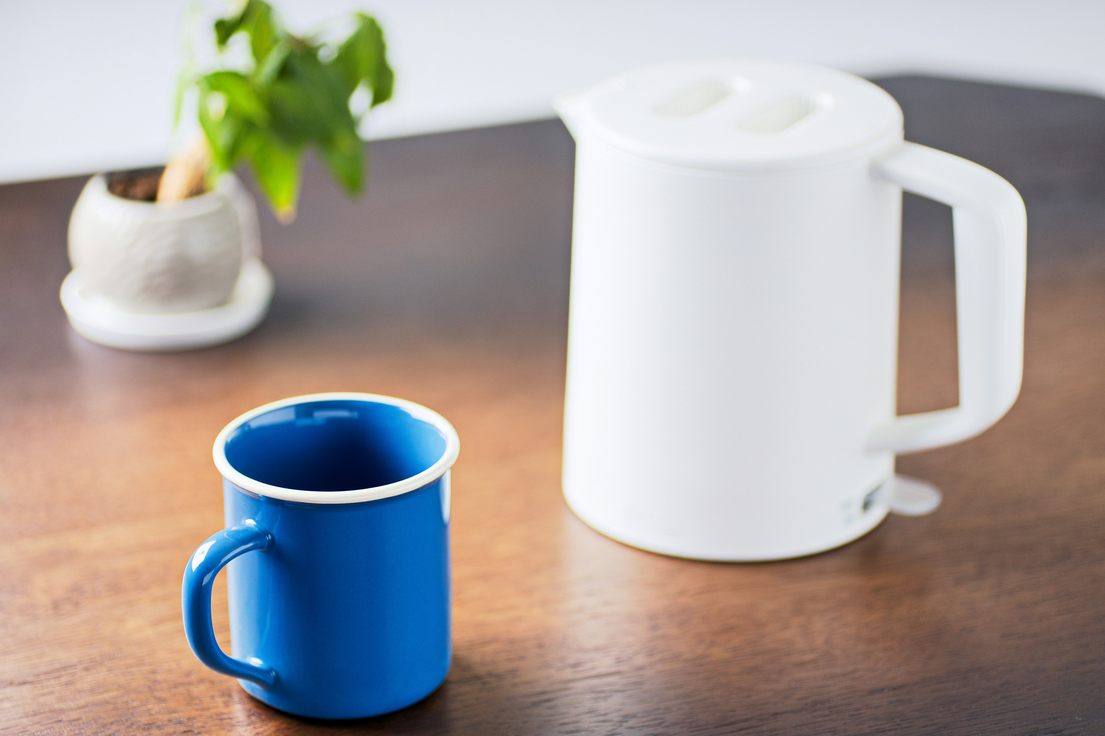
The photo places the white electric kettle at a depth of 71.7 cm.
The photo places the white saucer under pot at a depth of 92.6 cm.
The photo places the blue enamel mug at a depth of 63.4 cm.
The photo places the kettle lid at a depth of 73.8 cm.
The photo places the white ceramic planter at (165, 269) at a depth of 91.1 cm.
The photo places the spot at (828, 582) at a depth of 75.1 cm.
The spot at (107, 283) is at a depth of 92.3 cm.
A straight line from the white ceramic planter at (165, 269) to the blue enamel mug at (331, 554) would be 32.2 cm long.
